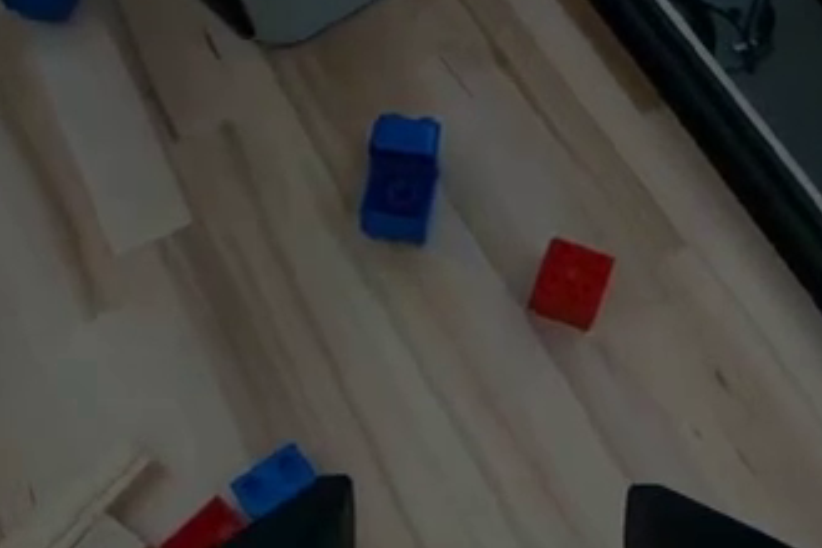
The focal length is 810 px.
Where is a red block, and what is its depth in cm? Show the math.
Pixel: (574, 272)
Edges: (557, 321), (584, 248)
Size in pixels = √((584 − 557)² + (321 − 248)²) = 78 px
True size ≈ 3.6 cm
Depth = focal length × true size / size in pixels = 810 × 3.6 / 78 = 37.4 cm
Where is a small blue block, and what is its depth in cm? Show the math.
Pixel: (402, 173)
Edges: (393, 240), (410, 117)
Size in pixels = √((410 − 393)² + (240 − 117)²) = 124 px
True size ≈ 5.9 cm
Depth = focal length × true size / size in pixels = 810 × 5.9 / 124 = 38.5 cm
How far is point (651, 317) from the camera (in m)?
0.388
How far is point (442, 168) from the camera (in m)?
0.415
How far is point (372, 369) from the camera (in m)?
0.375
